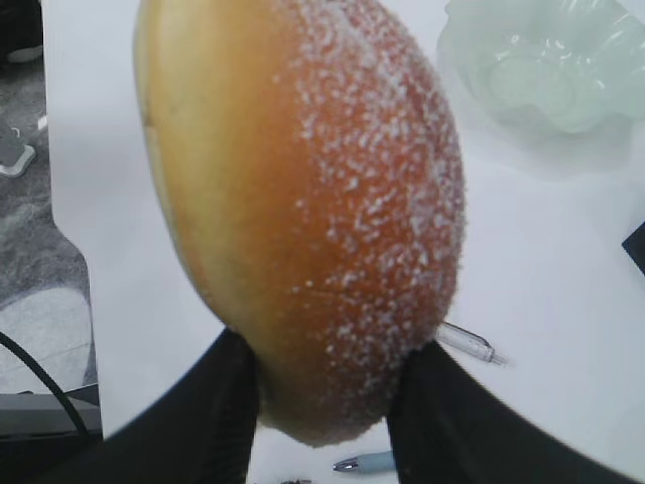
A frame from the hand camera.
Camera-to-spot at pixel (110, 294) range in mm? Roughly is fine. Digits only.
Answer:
395
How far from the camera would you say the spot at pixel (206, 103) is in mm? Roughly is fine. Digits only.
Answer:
78
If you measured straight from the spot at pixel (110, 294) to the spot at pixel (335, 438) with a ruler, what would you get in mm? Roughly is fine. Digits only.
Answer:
333
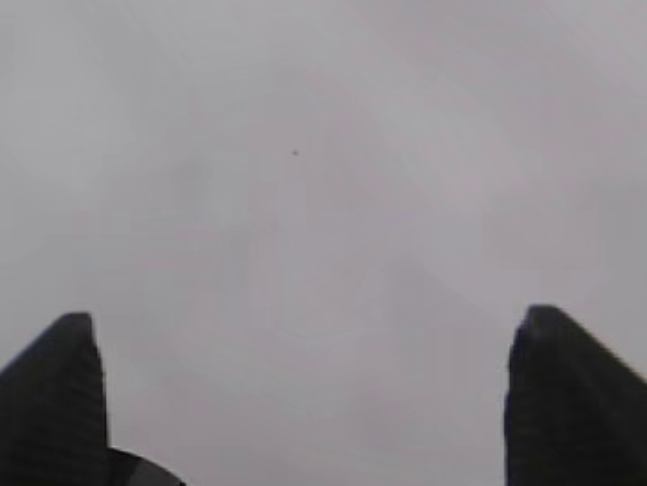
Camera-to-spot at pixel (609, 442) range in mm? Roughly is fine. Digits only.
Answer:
90
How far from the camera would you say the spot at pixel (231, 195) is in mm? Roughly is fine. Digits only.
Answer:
286
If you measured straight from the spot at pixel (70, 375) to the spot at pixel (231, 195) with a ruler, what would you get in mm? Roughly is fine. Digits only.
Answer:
185
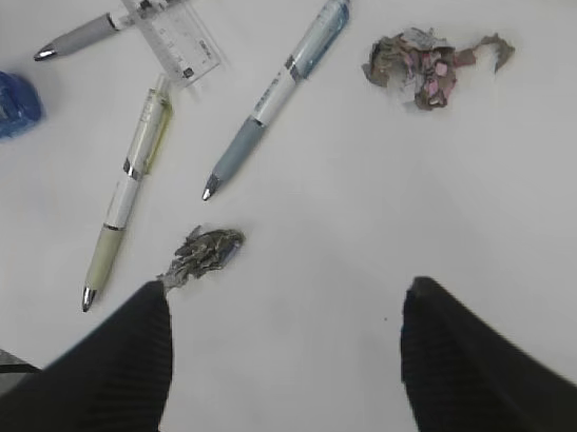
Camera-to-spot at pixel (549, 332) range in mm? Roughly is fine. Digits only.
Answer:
281
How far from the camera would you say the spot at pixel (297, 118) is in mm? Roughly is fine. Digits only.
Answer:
294
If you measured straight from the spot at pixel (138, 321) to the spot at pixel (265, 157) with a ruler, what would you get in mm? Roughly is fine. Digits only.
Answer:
209
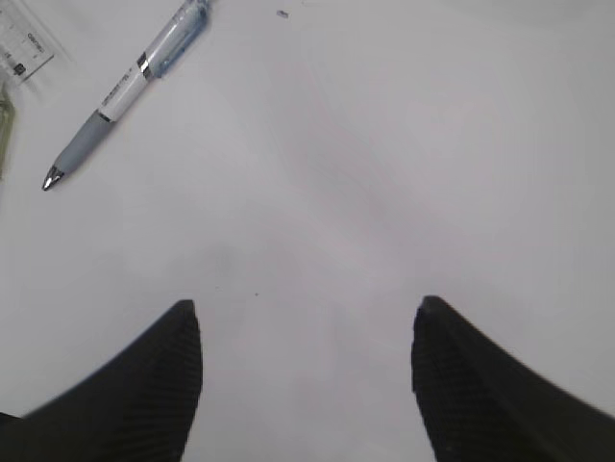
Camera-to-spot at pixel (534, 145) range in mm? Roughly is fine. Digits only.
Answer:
276
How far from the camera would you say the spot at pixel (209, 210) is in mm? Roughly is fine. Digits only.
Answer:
278
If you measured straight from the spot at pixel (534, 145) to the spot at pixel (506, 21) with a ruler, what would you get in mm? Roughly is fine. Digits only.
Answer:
72
